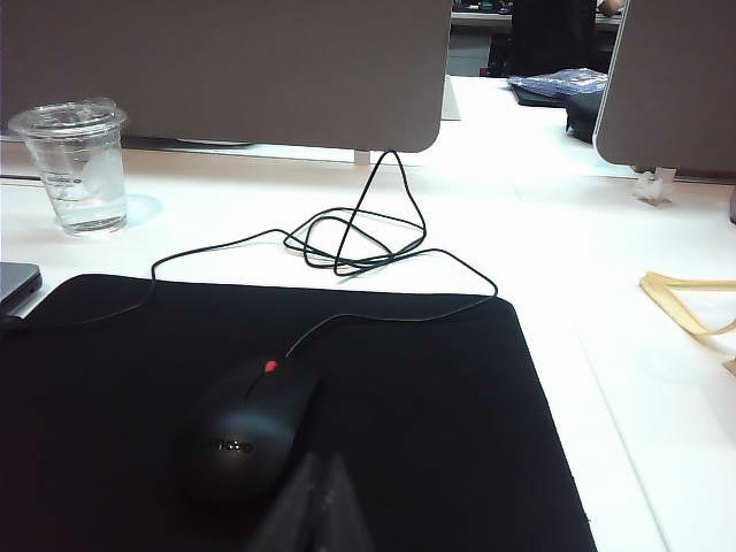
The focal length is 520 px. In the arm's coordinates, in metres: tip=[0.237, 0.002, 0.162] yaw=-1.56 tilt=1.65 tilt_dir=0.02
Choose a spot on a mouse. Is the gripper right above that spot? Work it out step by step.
Mouse: pixel (242, 432)
Spot straight below the gripper: below the image
Error right in the image ≈ -0.054 m
Error up in the image ≈ 0.123 m
Image right, in the arm's axes = (cos(yaw), sin(yaw)) = (cos(-1.56), sin(-1.56)) = (0.011, -1.000)
Image up, in the arm's axes = (-sin(yaw), cos(yaw)) = (1.000, 0.011)
Move = error right × image right + error up × image up = -0.054 × (0.011, -1.000) + 0.123 × (1.000, 0.011) = (0.122, 0.055) m
New position = tip + move = (0.237, 0.002) + (0.122, 0.055) = (0.359, 0.057) m
Length of the move = √(0.122² + 0.055²) = 0.134 m
Lined up (within 0.02 m)? 0.134 ≥ 0.02, so no
